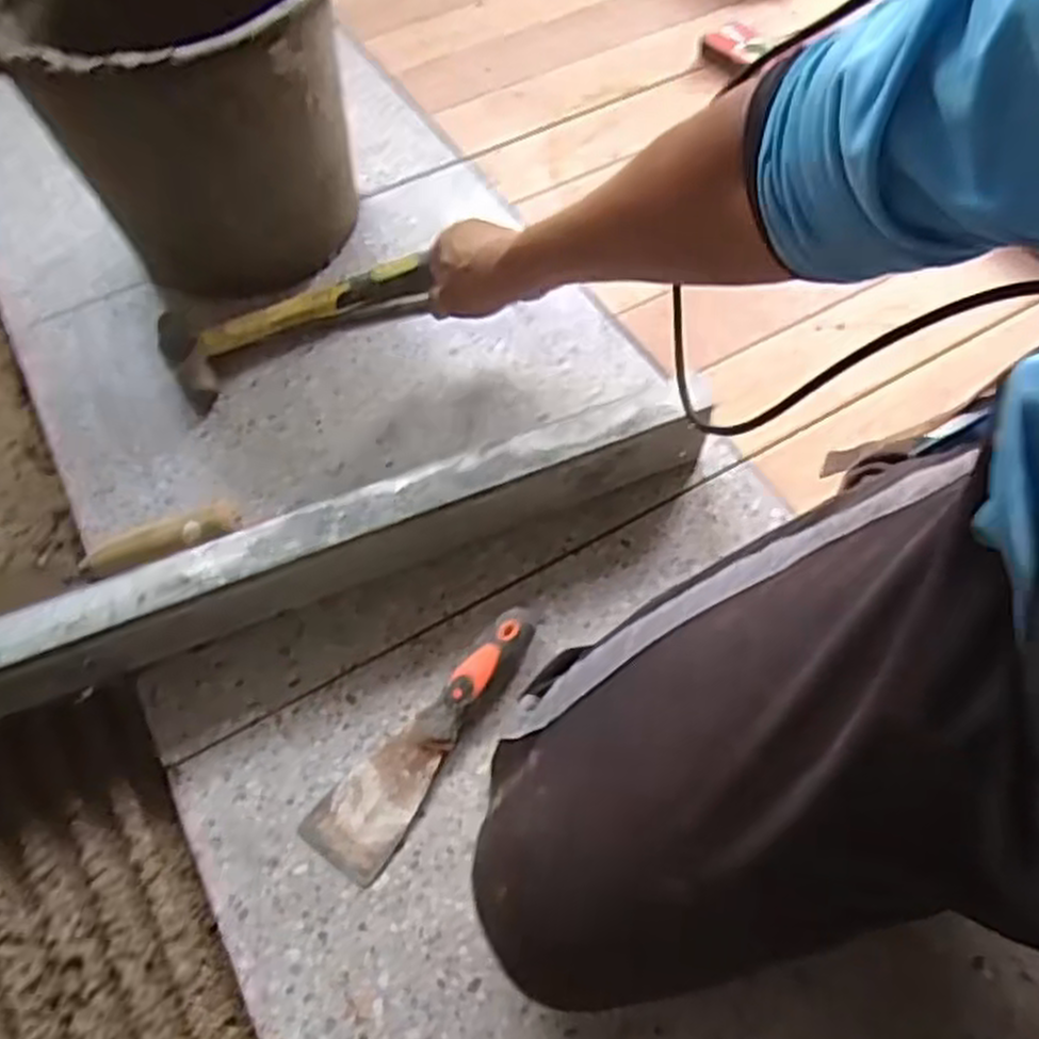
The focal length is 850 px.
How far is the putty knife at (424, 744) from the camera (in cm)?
58.6
